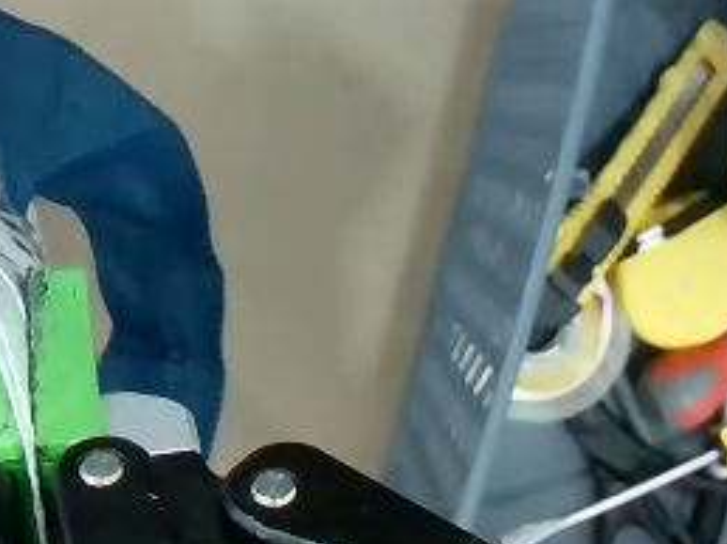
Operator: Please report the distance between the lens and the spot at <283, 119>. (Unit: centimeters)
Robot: Roughly 37.7 cm.
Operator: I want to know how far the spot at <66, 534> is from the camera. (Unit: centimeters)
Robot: 9.7 cm from the camera.
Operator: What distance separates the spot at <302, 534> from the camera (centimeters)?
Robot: Looks like 10.1 cm.
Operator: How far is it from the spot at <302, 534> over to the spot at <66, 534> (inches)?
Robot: I get 0.9 in.
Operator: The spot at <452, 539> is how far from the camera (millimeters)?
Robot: That's 101 mm.
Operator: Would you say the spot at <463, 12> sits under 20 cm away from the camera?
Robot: nope
